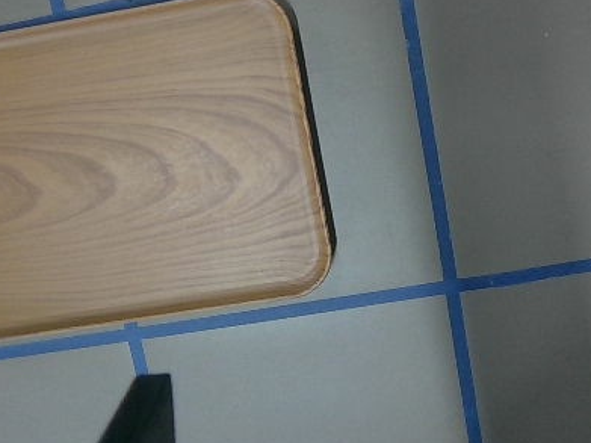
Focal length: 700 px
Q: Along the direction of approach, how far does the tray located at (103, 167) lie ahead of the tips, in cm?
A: about 34.9 cm
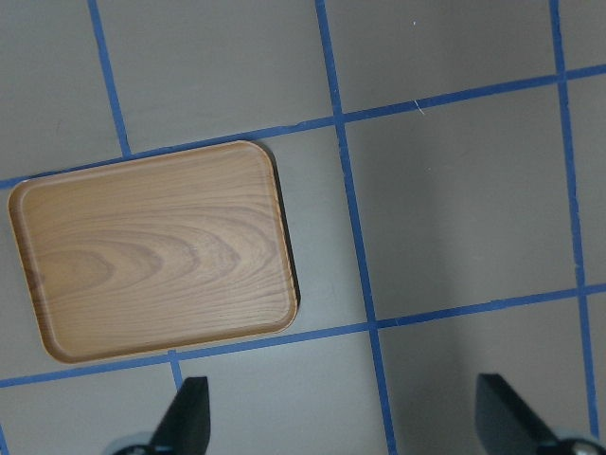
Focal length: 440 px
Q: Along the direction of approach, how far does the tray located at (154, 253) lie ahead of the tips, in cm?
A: about 34.8 cm
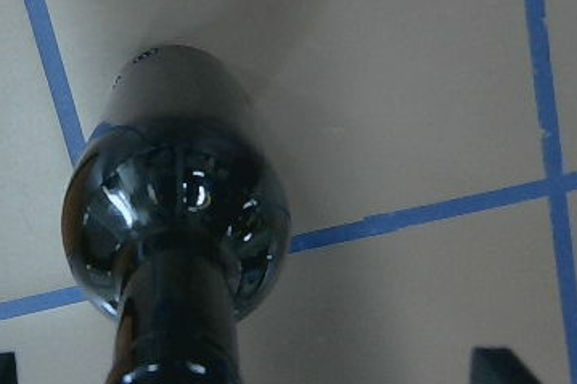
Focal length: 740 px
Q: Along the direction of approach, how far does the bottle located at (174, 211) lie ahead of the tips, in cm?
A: about 4.7 cm
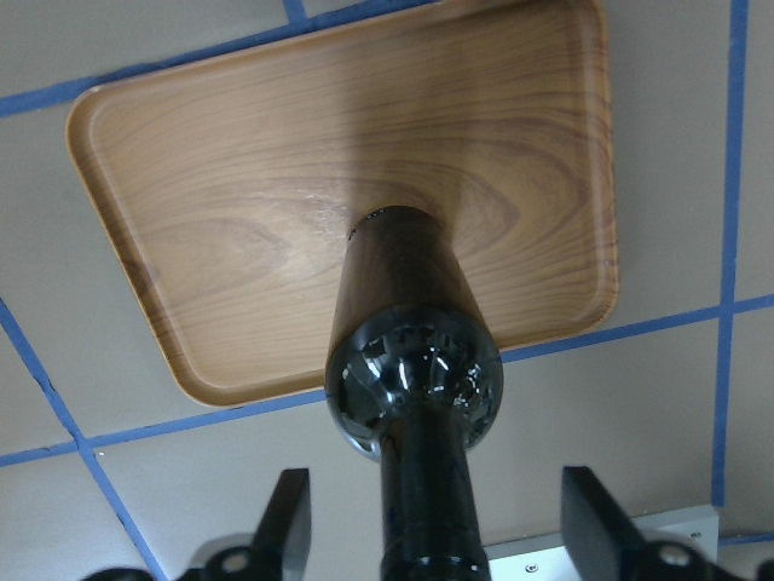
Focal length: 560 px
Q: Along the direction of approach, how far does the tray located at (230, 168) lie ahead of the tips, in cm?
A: about 18.6 cm
